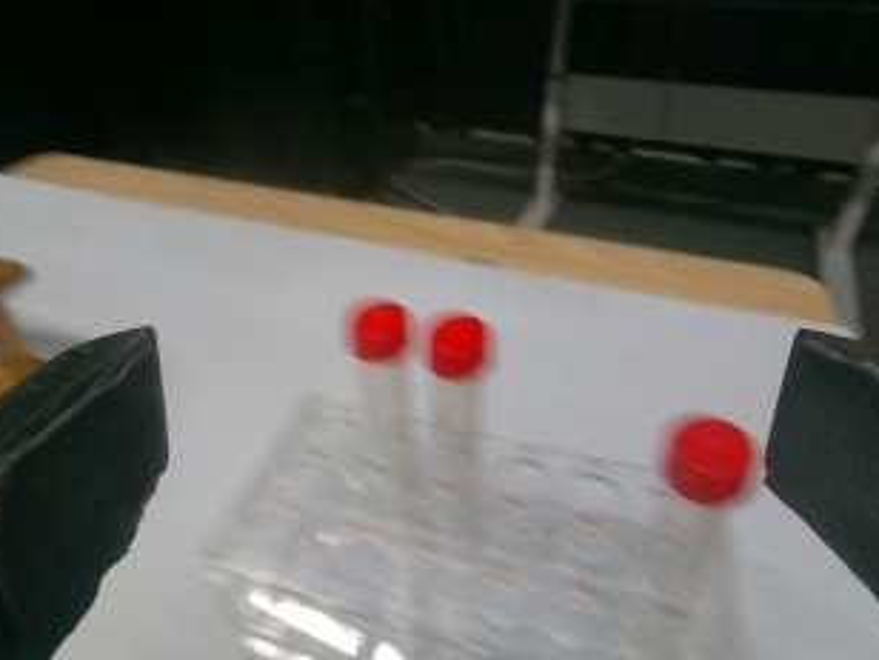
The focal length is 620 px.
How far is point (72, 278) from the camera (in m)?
0.47
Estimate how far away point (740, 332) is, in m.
0.38
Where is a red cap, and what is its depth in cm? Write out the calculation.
Position in the image: (712, 450)
Opposite edges: (694, 501), (721, 420)
Size in pixels = sqrt((721 - 694)^2 + (501 - 420)^2) = 85 px
True size ≈ 2.2 cm
Depth = focal length * true size / size in pixels = 620 * 2.2 / 85 = 16.0 cm
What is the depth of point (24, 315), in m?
0.43
